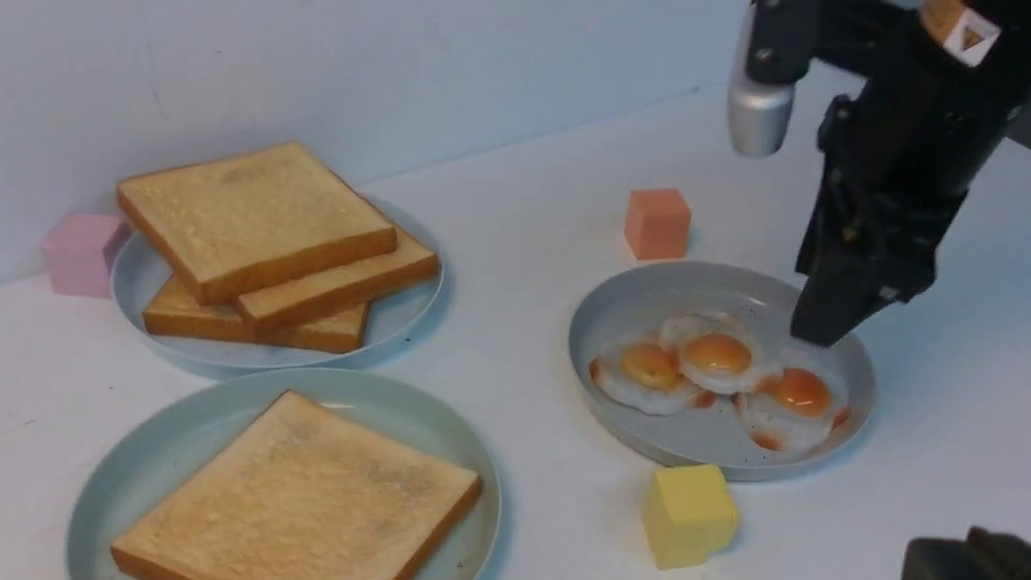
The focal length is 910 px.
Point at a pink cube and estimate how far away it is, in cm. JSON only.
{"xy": [86, 236], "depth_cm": 52.0}
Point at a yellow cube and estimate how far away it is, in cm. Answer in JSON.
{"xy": [689, 510], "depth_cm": 42.6}
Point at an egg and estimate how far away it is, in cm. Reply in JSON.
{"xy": [726, 363], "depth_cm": 53.7}
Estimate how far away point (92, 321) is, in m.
0.520
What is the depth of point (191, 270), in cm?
48.0
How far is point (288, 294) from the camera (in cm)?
50.4
